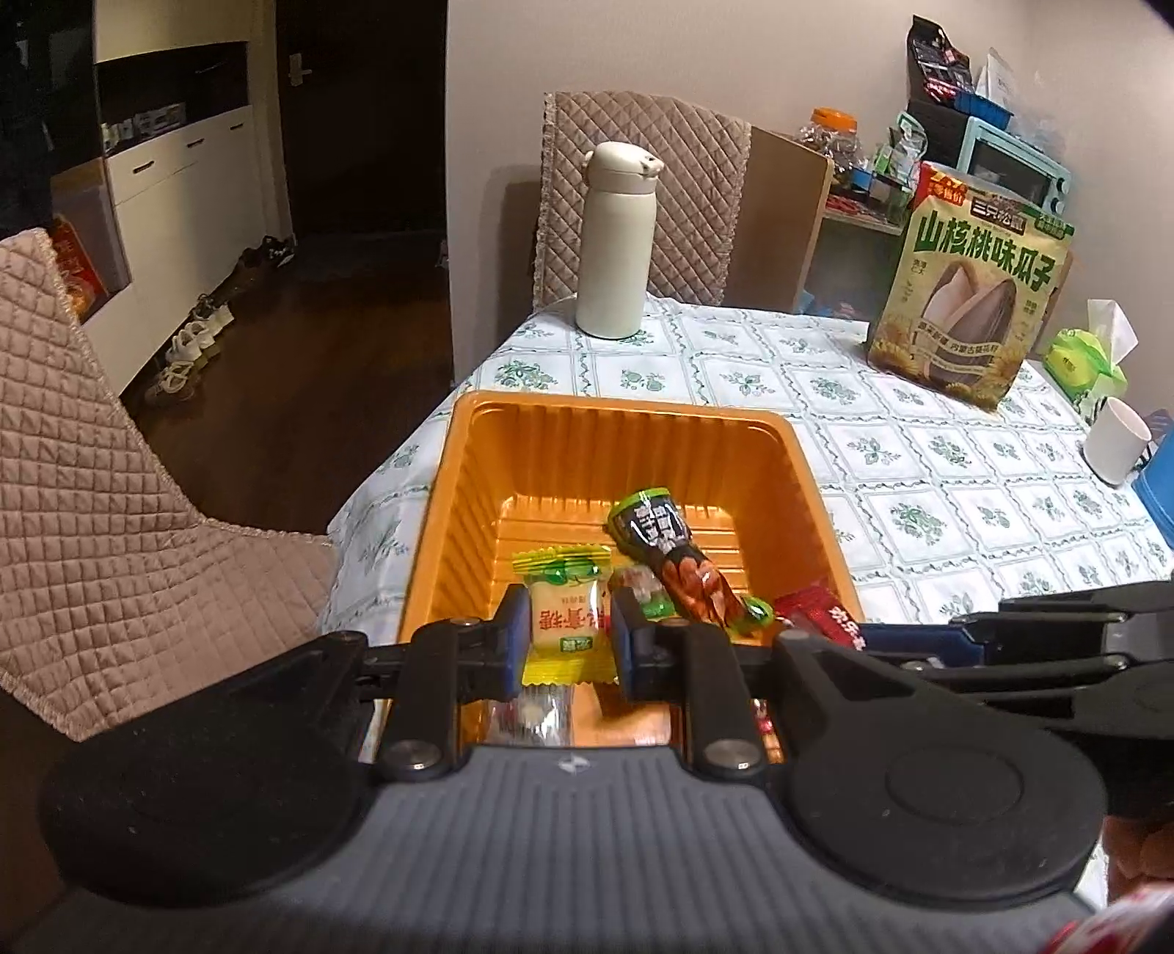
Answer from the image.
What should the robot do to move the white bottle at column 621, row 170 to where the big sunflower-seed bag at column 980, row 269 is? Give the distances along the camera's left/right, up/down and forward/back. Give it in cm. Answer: right: 36.9 cm, down: 5.3 cm, back: 0.5 cm
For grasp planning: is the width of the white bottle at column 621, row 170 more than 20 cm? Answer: nope
